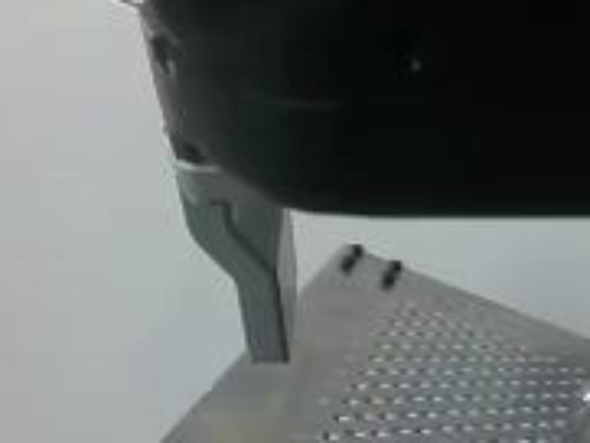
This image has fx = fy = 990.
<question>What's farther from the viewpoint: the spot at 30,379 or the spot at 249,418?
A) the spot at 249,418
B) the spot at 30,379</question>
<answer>B</answer>
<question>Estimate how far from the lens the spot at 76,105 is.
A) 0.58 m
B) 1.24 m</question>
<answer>B</answer>
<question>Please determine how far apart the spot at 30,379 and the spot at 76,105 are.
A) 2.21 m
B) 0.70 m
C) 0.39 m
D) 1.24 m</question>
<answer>C</answer>
